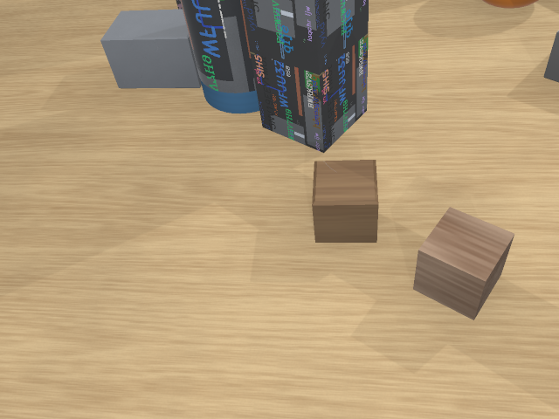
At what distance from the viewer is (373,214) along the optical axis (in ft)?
0.762

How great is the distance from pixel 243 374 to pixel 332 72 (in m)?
0.149

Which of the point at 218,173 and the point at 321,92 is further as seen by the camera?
the point at 218,173

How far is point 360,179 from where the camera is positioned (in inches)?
9.33

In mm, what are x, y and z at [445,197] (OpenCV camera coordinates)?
(81, -6, 262)

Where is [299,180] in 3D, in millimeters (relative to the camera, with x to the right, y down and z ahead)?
(10, -15, 281)

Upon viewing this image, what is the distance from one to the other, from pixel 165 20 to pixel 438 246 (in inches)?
9.07

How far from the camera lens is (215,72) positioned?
30.8 cm

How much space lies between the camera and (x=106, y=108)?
345 millimetres

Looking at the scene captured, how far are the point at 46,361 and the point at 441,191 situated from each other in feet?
0.643

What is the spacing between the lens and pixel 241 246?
0.255 metres

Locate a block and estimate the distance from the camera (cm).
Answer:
(151, 50), 33.2 cm

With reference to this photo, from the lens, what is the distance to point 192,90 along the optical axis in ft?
1.145

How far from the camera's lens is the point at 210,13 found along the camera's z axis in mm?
280

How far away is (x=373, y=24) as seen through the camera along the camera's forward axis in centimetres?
38.1

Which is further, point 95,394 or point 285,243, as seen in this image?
point 285,243

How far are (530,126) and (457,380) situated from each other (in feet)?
0.519

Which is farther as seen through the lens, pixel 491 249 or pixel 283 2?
pixel 283 2
